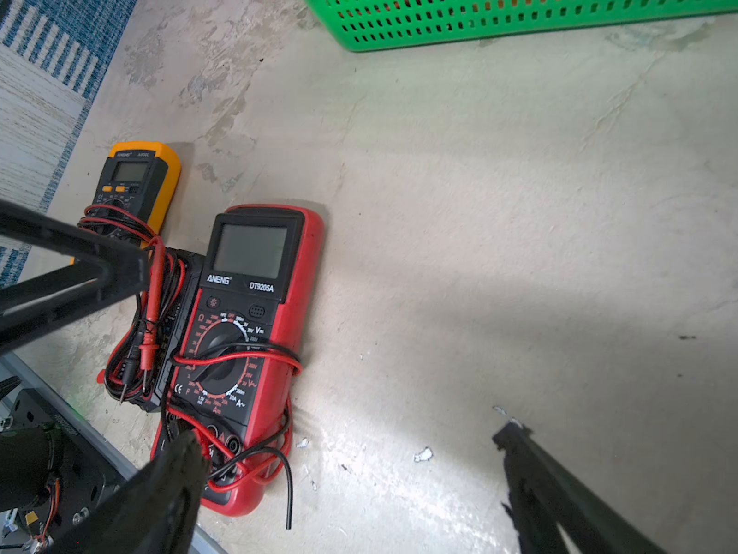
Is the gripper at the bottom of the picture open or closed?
The gripper is open.
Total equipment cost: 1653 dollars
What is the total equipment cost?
The total equipment cost is 1653 dollars.
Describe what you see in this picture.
A worn, pale tabletop holds multimeters with red and black leads wrapped around them on the left, with part of a green perforated basket at the top and dark gripper fingers at the bottom.
Which is closer to the camera if you compare point (184, 33) and point (118, 213)? Reply in plain English.
The nearer one is point (118, 213).
Report the depth value at the orange multimeter at (139, 181). Reply in plain English.
That's 29.5cm.
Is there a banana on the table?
No, there is no banana on the table.
What's the distance to point (12, 46) from the camera position? Reply in plain English.
Looks like 41.4cm.
does point (184, 283) sit further than 10cm away from the lens
(Y/N)
Y
